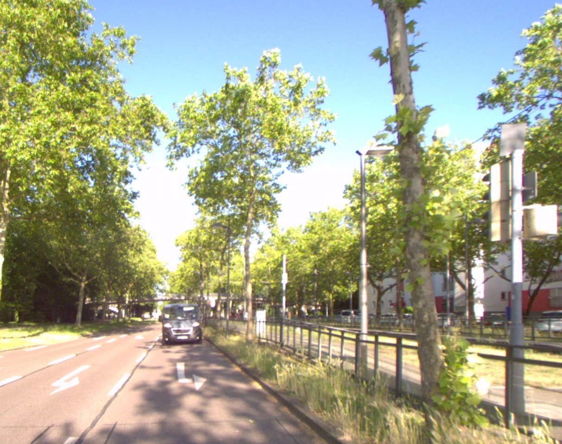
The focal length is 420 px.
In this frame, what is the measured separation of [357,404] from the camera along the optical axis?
23.1ft

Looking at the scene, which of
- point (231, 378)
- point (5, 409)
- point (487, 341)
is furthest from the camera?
point (487, 341)

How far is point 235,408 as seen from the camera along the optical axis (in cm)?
697

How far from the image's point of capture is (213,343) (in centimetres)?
1979

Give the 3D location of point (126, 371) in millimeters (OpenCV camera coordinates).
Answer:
(-4526, 4276, 11247)

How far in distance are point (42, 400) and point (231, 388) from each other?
404 centimetres

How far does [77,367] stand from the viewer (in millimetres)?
12292

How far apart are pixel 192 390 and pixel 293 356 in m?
4.10

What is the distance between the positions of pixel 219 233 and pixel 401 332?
12.4m

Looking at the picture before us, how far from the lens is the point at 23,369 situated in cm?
1139

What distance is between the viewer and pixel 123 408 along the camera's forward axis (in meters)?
6.69

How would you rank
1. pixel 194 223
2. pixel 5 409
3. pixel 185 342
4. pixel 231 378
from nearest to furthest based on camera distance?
pixel 5 409, pixel 231 378, pixel 185 342, pixel 194 223

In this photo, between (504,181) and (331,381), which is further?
(331,381)

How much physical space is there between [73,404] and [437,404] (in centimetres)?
618

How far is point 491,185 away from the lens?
7053 millimetres

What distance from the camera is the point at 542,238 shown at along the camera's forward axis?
654 cm

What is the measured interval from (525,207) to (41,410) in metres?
8.03

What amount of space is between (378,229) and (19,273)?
1363 inches

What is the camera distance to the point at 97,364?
12.9 meters

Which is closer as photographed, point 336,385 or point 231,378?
point 336,385

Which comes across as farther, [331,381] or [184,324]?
[184,324]

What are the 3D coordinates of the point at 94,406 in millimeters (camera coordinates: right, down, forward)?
(-3375, 3294, 6705)

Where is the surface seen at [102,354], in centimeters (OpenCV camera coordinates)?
(-760, 543, 1614)
